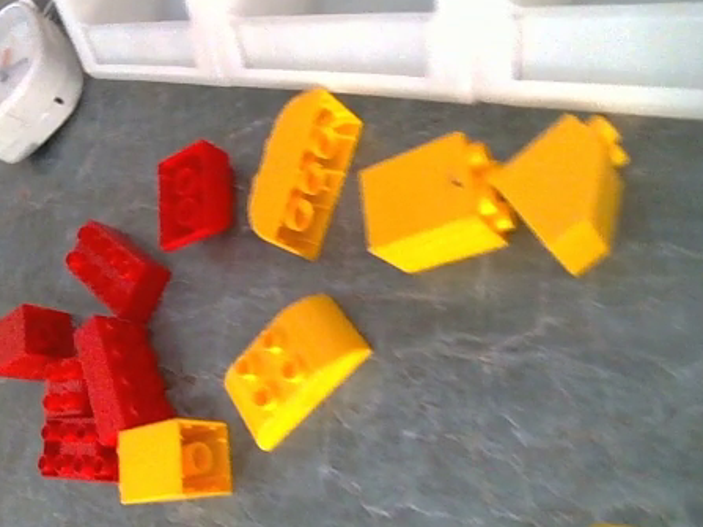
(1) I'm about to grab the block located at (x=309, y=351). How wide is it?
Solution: 3.7 cm
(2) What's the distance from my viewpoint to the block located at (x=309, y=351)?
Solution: 23.8 cm
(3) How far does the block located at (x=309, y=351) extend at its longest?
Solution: 5.8 cm
